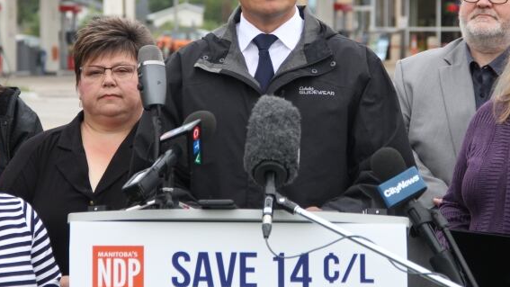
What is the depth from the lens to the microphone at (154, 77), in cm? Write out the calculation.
Edges: (151, 44), (153, 108)
Real size across the view ~ 20.7 cm
Size in pixels = sqrt((153 - 151)**2 + (108 - 44)**2) = 64 px
Focal length ~ 990 px
Depth = focal length * real size / size in pixels = 990 * 20.7 / 64 = 320.2 cm
